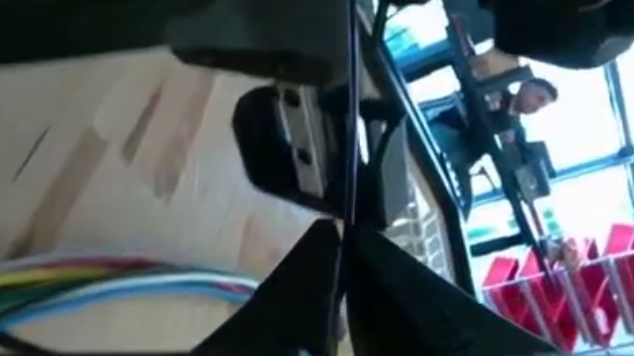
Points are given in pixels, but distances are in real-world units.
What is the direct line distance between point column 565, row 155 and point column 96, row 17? 146.2 inches
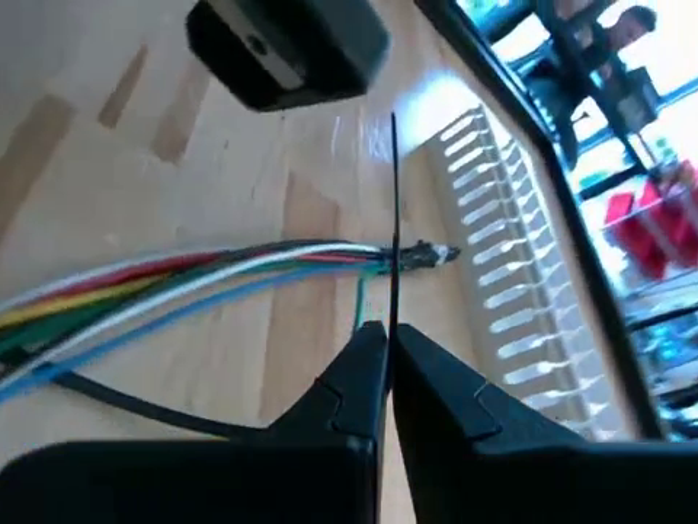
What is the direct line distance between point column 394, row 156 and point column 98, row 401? 8.9 inches
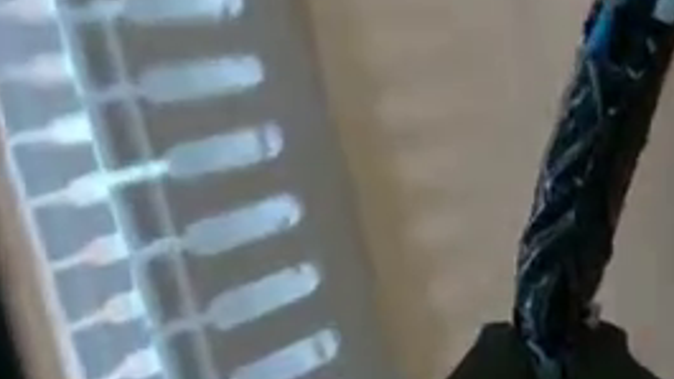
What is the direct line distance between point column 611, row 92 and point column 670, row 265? 2.1 inches
